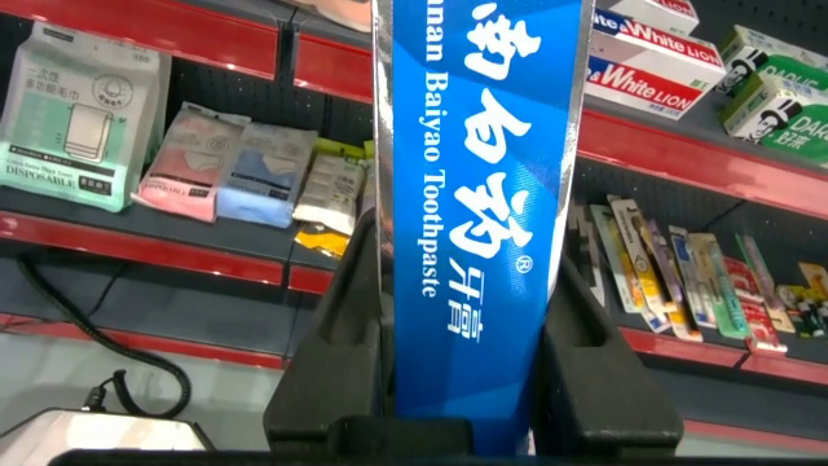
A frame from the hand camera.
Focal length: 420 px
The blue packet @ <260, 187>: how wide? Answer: around 11.2 centimetres
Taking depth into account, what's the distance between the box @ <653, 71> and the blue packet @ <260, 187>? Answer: around 56.5 centimetres
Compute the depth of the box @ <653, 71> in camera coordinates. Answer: around 35.0 centimetres
